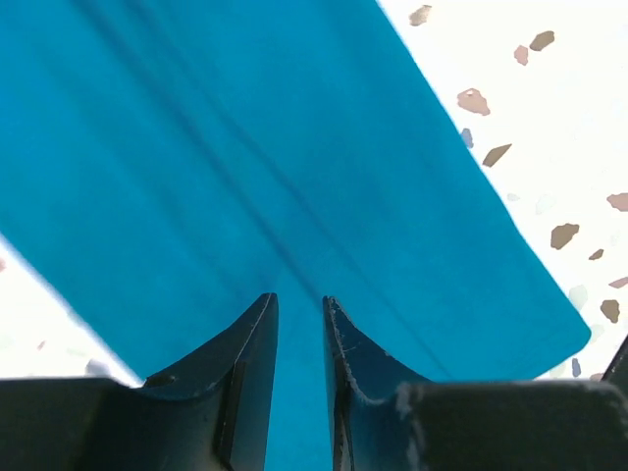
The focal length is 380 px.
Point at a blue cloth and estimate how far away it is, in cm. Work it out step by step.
Position in the image: (208, 154)
Edge pixels: (78, 313), (428, 86)
Span in the image = sqrt((428 - 78)^2 + (313 - 86)^2) = 417 px
Actual span ≈ 23.3 cm
Distance = focal length * actual span / span in the image = 380 * 23.3 / 417 = 21.2 cm
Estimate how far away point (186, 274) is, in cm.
21.8
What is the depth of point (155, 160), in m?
0.198
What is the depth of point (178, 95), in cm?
19.0
